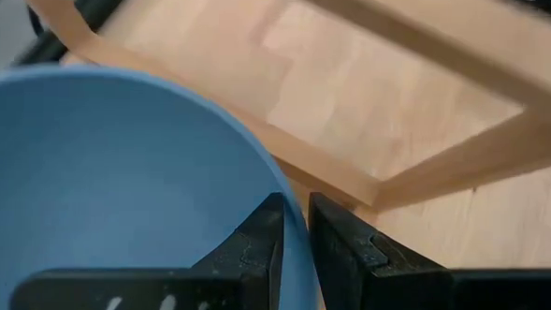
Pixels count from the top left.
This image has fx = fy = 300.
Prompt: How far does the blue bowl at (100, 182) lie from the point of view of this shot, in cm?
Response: About 12.2 cm.

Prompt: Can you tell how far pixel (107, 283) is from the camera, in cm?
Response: The camera is 3.4 cm from pixel (107, 283).

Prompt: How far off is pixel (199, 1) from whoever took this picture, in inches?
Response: 10.4 in or so.

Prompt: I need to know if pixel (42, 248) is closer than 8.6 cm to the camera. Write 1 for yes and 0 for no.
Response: 0

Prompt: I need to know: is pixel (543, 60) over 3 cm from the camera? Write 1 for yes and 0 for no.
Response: 1

